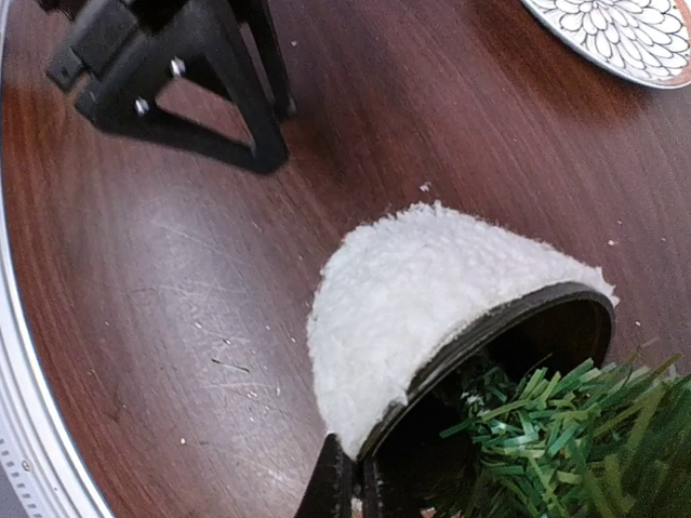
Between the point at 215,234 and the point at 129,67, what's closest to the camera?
point at 129,67
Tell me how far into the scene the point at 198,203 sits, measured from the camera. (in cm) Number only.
21.5
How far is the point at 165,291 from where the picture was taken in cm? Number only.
21.1
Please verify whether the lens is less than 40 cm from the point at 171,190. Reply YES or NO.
YES.
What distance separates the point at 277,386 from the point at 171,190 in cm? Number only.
13.9
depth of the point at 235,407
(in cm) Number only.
20.3
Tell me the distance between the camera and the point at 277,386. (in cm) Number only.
20.3
